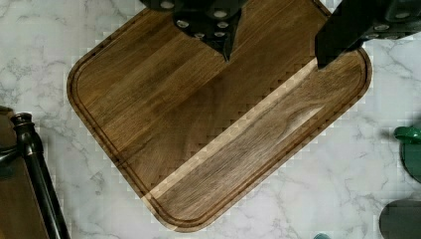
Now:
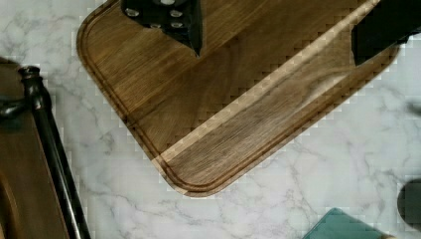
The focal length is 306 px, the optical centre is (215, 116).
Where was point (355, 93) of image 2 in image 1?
[332, 124]
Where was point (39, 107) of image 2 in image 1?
[31, 153]
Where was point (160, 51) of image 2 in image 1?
[146, 92]
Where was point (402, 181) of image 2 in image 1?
[382, 204]
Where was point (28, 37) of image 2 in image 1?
[20, 82]
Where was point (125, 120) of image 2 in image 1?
[114, 160]
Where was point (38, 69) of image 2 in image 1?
[30, 116]
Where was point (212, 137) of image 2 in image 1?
[199, 172]
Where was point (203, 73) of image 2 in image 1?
[188, 110]
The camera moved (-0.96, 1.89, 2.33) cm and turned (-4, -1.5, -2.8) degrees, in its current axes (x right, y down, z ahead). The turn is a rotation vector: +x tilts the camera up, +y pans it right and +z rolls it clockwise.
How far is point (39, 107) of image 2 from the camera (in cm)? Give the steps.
Match in image 1: (31, 153)
Lens distortion: small
With the camera's turn undone = (31, 153) rotated by (4, 1.5, 2.8) degrees = (42, 122)
Parallax in y = 122 − 107 = 15 px
Pixels from centre = 122 − 116 = 6 px
Depth = (focal length × move down − pixels from centre × move ahead) ÷ parallax = (306 × 1.89 − 6 × 2.33) ÷ 15 = (578.34 − 13.98) ÷ 15 = 564.36 ÷ 15 = 37.6 cm
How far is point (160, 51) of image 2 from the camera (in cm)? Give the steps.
Match in image 1: (146, 92)
Lens distortion: small
With the camera's turn undone = (146, 92) rotated by (4, 1.5, 2.8) degrees = (156, 67)
Parallax in y = 67 − 51 = 16 px
Pixels from centre = 67 − 116 = -49 px
Depth = (focal length × move down − pixels from centre × move ahead) ÷ parallax = (306 × 1.89 − (-49) × 2.33) ÷ 16 = (578.34 − (-114.17)) ÷ 16 = 692.51 ÷ 16 = 43.3 cm
